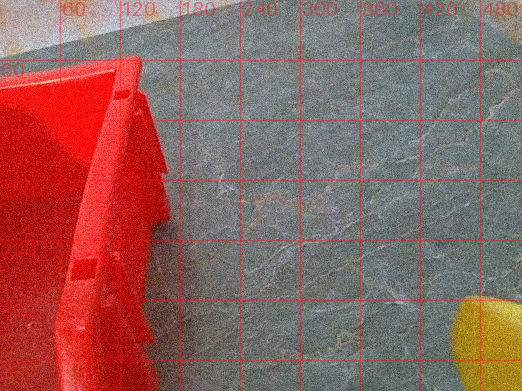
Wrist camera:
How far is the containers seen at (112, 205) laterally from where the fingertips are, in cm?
left by 3.1
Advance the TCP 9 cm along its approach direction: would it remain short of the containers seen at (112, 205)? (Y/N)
N
